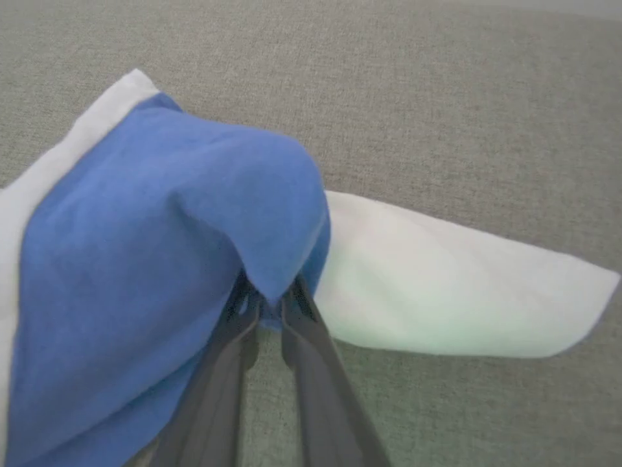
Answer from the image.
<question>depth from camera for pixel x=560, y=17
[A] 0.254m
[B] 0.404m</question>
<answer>[A] 0.254m</answer>
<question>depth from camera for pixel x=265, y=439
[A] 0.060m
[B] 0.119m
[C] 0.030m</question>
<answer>[B] 0.119m</answer>
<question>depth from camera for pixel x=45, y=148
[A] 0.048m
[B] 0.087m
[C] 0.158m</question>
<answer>[C] 0.158m</answer>
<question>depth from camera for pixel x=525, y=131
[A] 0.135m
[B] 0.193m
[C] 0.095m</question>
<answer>[B] 0.193m</answer>
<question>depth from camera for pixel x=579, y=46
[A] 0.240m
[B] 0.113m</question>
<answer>[A] 0.240m</answer>
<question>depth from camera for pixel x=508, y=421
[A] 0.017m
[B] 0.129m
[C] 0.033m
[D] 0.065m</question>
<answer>[B] 0.129m</answer>
